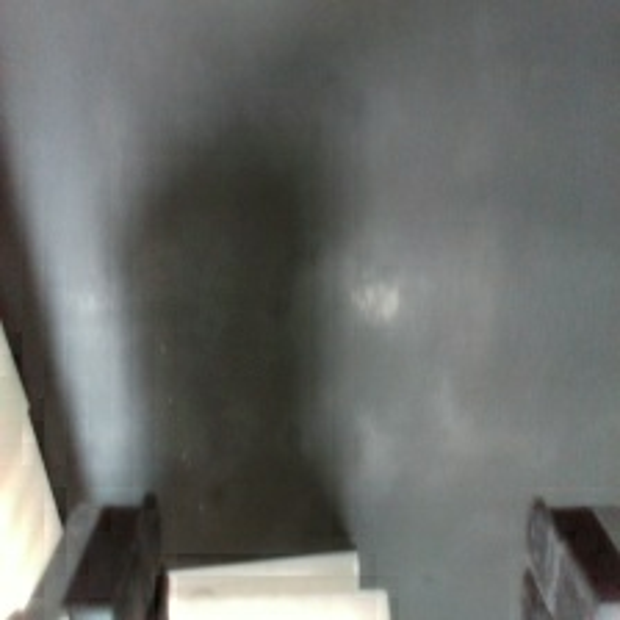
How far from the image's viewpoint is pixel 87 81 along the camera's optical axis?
0.391 ft

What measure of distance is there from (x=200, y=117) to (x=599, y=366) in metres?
0.140

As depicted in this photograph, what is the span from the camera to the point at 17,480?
14.7 centimetres

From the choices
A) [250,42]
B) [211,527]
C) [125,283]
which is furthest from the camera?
[211,527]

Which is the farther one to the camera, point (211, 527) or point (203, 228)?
point (211, 527)

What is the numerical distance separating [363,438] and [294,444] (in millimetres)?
25

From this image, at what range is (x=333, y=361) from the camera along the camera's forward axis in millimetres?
149

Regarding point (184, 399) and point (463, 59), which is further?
point (184, 399)

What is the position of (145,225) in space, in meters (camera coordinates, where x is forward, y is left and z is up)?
(0.132, 0.051, 0.014)

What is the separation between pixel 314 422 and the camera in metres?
0.157

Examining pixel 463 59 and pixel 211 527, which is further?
pixel 211 527

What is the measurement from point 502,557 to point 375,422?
0.227ft

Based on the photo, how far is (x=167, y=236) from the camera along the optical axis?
0.438 ft

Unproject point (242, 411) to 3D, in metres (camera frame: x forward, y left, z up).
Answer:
(0.154, 0.026, -0.021)

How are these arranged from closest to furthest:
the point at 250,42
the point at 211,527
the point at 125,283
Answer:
the point at 250,42 → the point at 125,283 → the point at 211,527

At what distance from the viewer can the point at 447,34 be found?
0.386 feet

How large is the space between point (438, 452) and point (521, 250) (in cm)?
5.1

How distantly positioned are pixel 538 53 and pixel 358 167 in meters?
0.051

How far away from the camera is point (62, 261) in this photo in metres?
0.135

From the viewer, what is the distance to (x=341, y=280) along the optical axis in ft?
0.458

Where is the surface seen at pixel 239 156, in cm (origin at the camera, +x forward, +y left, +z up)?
(12.6, 2.2, 2.4)

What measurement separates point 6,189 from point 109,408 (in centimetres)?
5.0

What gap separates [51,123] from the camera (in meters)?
0.122
